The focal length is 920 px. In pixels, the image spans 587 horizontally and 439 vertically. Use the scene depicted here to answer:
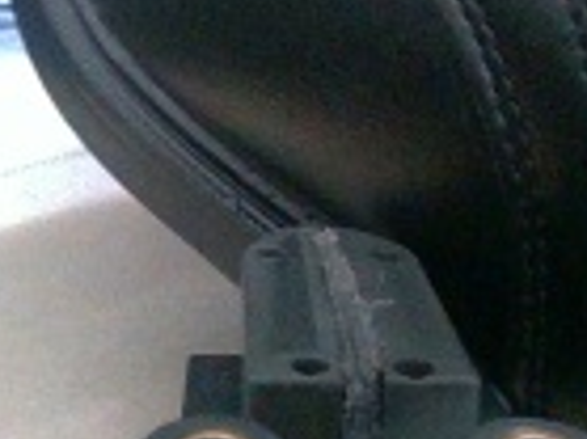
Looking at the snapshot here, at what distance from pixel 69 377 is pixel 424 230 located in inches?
4.75

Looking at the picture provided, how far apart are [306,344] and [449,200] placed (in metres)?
0.03

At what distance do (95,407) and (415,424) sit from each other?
0.438 ft

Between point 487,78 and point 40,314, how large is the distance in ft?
0.51

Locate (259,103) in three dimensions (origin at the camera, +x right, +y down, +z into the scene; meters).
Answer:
(-0.005, -0.015, 0.125)

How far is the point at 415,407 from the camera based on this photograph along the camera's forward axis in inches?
3.13

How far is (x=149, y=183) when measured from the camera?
0.444ft

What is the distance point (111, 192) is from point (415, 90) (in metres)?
0.17

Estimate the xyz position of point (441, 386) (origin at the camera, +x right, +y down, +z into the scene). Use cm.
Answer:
(1.3, 1.5, 8.0)

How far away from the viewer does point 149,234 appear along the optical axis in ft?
0.81

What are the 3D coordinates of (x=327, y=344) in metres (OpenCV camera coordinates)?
(0.003, 0.012, 0.086)

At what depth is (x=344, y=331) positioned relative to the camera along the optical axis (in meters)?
0.09

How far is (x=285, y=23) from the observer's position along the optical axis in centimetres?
11.5

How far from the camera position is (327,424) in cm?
7.9

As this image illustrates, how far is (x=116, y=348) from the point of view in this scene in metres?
0.21

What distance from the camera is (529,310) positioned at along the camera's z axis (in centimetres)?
10.6

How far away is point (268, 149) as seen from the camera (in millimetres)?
128
